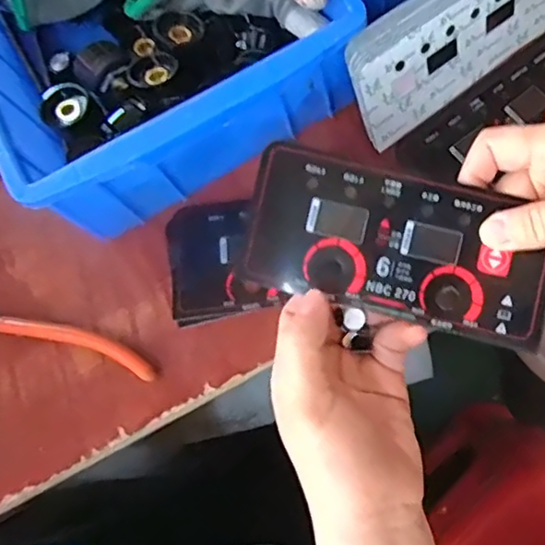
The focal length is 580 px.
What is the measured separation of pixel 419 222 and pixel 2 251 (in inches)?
10.60

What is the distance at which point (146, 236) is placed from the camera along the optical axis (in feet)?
1.28

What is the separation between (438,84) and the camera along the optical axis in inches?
13.93

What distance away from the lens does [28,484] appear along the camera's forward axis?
36.0cm

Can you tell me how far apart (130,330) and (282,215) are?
0.14 m

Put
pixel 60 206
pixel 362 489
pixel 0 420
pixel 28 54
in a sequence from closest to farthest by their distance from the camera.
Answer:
pixel 362 489 < pixel 60 206 < pixel 0 420 < pixel 28 54

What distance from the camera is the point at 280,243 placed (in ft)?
0.97

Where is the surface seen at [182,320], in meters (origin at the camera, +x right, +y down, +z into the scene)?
(-0.050, 0.028, 0.366)

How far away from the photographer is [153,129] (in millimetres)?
305

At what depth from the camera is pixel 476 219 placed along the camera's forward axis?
273 mm

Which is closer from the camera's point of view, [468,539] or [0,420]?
[0,420]

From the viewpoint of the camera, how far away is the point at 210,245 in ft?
1.23

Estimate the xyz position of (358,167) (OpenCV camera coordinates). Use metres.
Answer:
(0.044, -0.052, 0.286)

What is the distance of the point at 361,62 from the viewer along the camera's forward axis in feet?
1.04

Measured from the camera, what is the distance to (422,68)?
1.111ft

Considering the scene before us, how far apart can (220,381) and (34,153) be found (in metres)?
0.16

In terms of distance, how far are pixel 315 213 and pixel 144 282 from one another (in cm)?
13.9

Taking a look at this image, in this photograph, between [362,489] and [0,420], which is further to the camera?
[0,420]

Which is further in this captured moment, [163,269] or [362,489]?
[163,269]

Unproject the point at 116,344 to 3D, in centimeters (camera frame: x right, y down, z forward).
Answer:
(-8.6, 4.1, 36.4)

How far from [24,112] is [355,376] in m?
0.25

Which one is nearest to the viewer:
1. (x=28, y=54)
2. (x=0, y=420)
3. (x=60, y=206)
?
(x=60, y=206)

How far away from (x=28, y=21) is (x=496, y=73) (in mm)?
301
